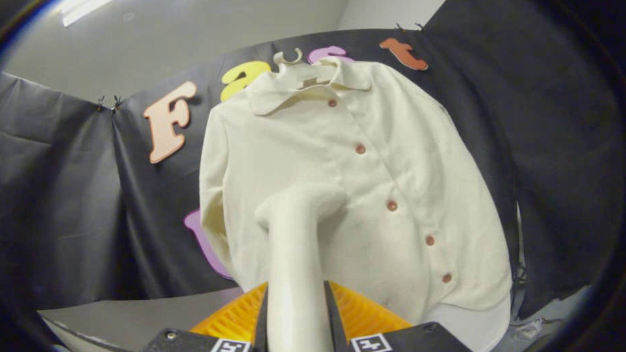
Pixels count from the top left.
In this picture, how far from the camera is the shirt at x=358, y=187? roughly 28.4 centimetres
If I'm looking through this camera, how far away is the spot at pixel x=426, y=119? roughly 33.7 centimetres
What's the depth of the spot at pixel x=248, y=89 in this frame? roughly 35.8 centimetres
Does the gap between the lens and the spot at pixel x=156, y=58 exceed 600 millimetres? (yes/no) yes
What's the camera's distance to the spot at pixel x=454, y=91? roughly 76.0 centimetres
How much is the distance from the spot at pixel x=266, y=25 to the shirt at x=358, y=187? roughly 241.9 centimetres
